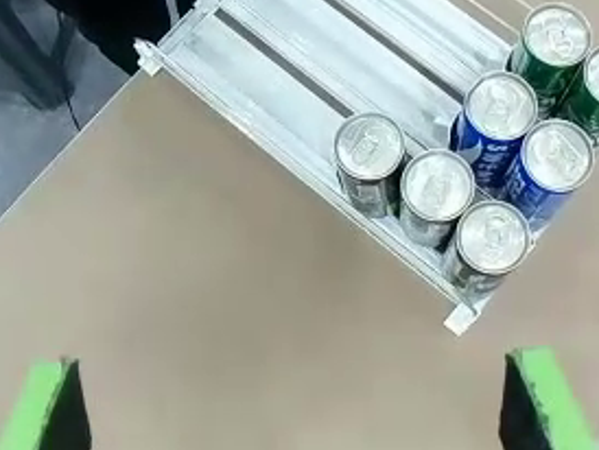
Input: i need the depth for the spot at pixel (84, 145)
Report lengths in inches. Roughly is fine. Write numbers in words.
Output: twenty-eight inches
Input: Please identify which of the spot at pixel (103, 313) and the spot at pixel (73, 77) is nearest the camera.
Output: the spot at pixel (103, 313)
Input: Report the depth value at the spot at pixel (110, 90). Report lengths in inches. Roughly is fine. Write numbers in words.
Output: sixty-six inches
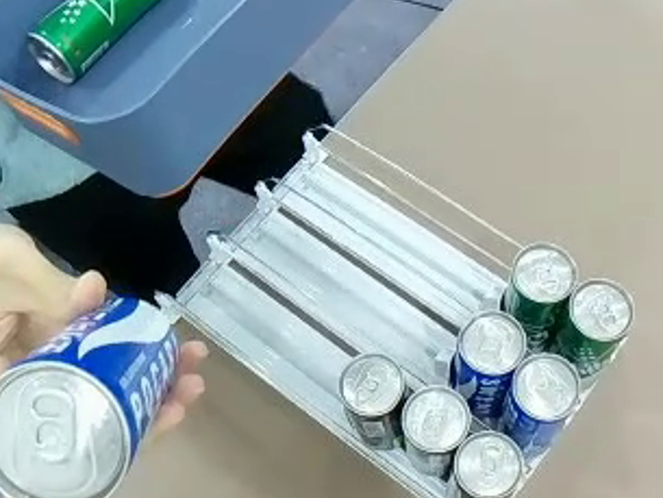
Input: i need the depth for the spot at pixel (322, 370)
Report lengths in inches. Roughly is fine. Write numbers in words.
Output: twenty-eight inches
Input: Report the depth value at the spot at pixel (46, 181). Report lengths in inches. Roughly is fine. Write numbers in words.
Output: thirty-one inches
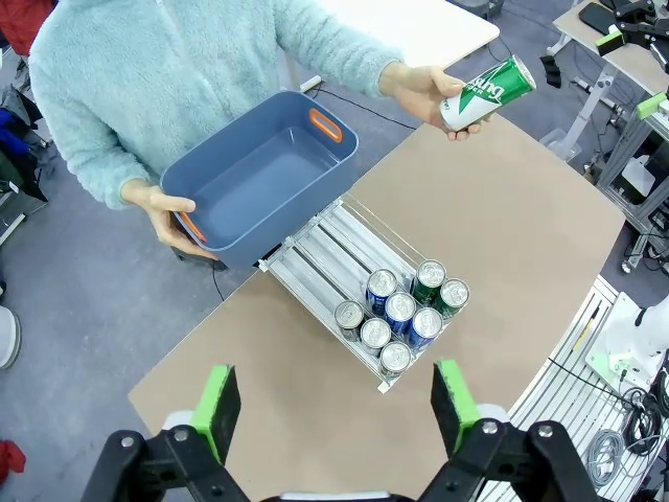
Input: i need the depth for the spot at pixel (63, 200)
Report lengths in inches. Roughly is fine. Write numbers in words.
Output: eighty-one inches
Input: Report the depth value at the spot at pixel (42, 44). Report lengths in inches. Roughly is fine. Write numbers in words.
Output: sixteen inches
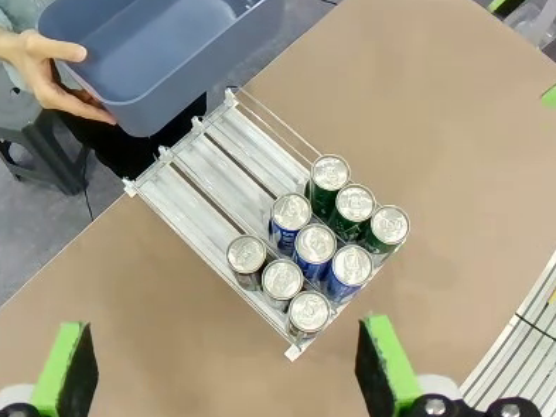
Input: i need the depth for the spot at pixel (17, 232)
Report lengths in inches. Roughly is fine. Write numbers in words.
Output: sixty-six inches
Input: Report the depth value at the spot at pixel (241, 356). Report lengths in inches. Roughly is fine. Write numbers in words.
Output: twenty-eight inches
